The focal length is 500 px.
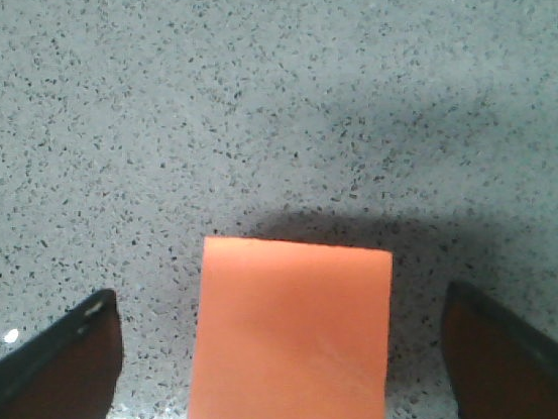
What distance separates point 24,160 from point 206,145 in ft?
0.265

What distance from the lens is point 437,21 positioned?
23.8 cm

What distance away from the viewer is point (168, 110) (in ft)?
0.750

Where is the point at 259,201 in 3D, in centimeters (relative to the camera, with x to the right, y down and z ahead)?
(-0.9, -0.4, 22.1)

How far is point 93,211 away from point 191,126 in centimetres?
5.7

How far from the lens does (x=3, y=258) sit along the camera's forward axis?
216mm

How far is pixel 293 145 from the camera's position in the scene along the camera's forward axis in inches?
8.90

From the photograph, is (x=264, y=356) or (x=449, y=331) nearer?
(x=449, y=331)

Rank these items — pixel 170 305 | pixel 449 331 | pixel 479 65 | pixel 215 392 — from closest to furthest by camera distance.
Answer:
pixel 449 331
pixel 215 392
pixel 170 305
pixel 479 65

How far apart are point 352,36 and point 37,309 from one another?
186 millimetres

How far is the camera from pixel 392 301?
21.5 centimetres

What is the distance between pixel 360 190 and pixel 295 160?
0.033m

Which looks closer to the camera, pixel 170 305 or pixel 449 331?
pixel 449 331

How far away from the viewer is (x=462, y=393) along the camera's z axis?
0.107 meters

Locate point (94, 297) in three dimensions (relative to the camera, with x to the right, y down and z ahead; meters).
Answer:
(-0.040, 0.019, 0.110)

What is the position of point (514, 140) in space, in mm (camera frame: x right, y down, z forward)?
(108, -31, 227)

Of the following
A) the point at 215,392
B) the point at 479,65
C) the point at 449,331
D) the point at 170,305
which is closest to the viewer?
the point at 449,331

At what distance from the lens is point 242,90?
0.757ft

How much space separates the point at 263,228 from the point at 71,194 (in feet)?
0.284

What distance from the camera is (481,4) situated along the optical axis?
0.240 metres

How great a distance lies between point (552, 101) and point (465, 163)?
0.171ft

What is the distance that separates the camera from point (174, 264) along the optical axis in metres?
0.216
